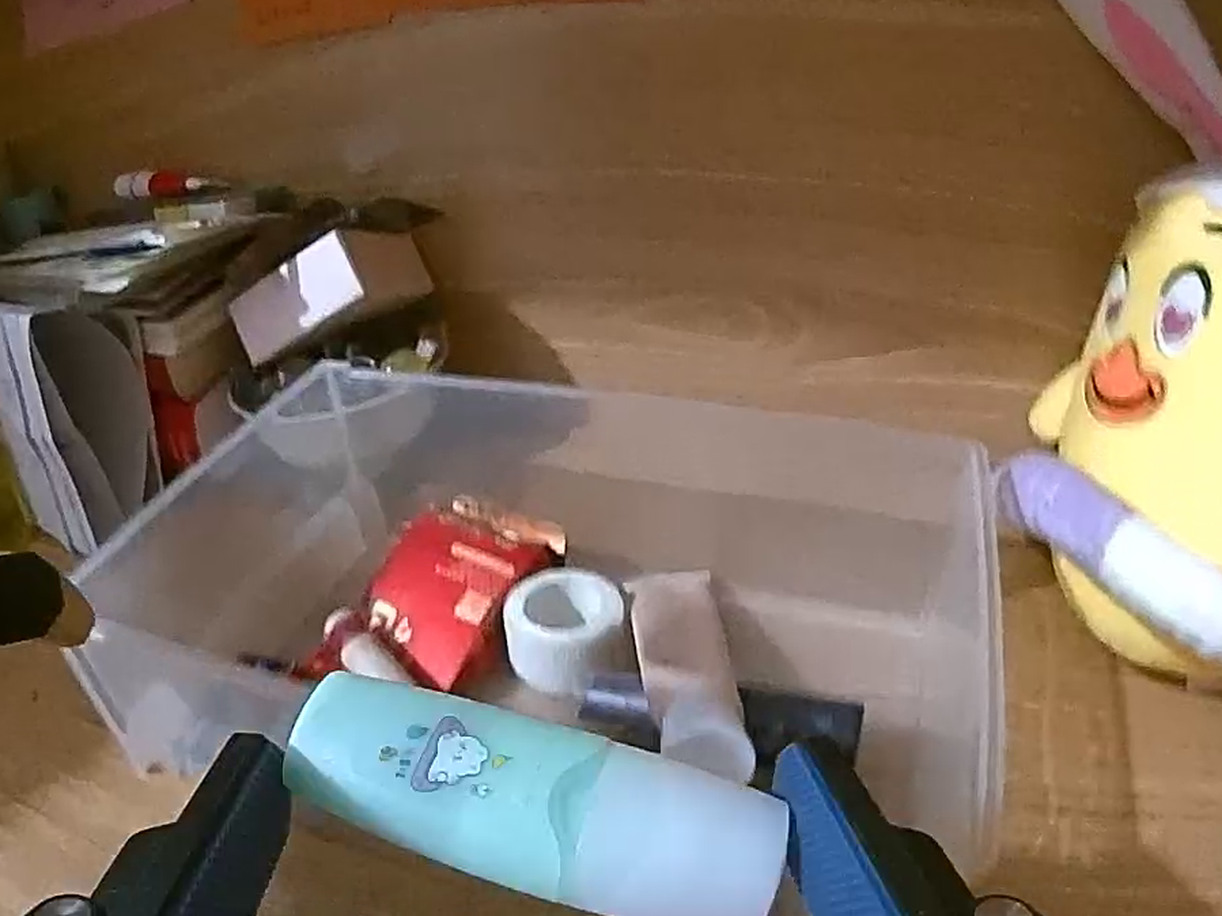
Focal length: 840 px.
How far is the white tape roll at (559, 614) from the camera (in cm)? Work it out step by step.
Real size ≈ 4.4 cm
Opposite edges: (565, 568), (565, 696)
Apparent size = 696 − 568 = 128 px
Depth = focal length × real size ÷ apparent size = 840 × 4.4 ÷ 128 = 28.9 cm
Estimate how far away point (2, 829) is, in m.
0.25
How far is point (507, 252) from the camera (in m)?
0.39
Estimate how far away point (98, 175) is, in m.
0.44
